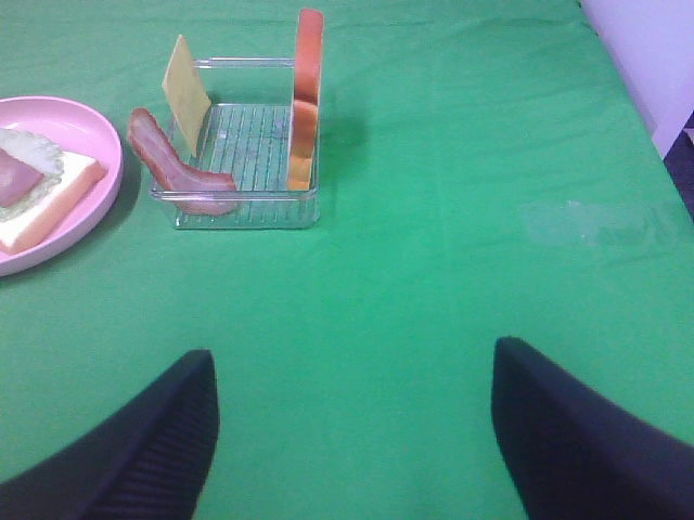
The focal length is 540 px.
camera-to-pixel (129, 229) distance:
465 mm
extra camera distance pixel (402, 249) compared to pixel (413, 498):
122 mm
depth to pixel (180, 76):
500 mm
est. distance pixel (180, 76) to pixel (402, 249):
259 mm
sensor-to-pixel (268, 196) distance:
449 mm
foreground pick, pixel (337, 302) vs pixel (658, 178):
Pixel (337, 302)
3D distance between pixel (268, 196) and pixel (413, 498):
250 mm
